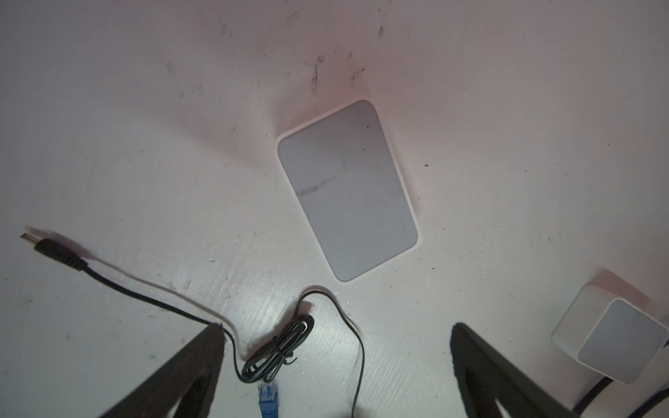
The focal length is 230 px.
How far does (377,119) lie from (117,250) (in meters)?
0.187

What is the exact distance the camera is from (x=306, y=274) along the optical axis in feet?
0.594

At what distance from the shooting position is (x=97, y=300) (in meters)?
0.159

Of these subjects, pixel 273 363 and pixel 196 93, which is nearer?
pixel 196 93

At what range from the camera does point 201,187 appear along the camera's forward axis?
15.6 cm

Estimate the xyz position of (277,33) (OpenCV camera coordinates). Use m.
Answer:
(-0.037, -0.100, 0.146)

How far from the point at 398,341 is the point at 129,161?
0.240m

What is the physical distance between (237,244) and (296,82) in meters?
0.112

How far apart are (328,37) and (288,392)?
0.849ft

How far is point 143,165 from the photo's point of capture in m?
0.147

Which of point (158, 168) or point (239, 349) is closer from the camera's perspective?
point (158, 168)

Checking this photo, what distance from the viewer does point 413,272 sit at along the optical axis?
19.7 cm

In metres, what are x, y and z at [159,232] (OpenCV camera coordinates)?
(-0.119, 0.017, 0.157)

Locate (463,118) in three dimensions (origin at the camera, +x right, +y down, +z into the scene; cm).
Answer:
(9.6, -6.2, 17.8)

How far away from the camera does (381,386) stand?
8.52 inches

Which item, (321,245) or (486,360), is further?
(321,245)

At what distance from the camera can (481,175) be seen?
19.0cm

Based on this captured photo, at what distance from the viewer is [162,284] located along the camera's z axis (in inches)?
6.45

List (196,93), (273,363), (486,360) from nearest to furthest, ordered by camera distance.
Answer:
(486,360) → (196,93) → (273,363)

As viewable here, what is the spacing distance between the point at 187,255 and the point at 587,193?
1.110 feet

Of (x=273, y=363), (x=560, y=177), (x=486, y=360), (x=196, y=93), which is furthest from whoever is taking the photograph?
(x=560, y=177)

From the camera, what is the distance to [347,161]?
147 mm

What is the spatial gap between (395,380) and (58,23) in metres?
0.333
